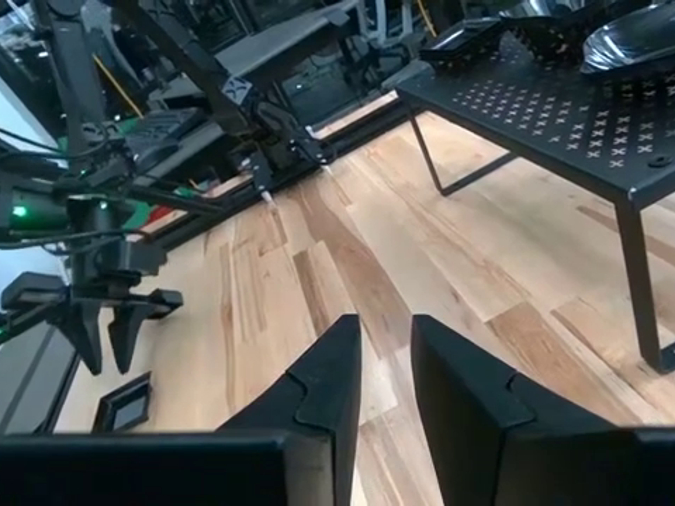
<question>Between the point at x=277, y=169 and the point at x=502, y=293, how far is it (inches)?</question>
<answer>19.5</answer>
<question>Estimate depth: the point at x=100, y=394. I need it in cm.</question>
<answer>52.2</answer>
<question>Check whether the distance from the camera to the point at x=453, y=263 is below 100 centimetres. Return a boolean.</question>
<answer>true</answer>
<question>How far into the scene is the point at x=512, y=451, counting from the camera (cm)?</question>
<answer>5.5</answer>
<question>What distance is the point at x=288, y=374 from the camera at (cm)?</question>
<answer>7.4</answer>
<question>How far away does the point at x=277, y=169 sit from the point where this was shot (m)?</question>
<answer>0.773</answer>
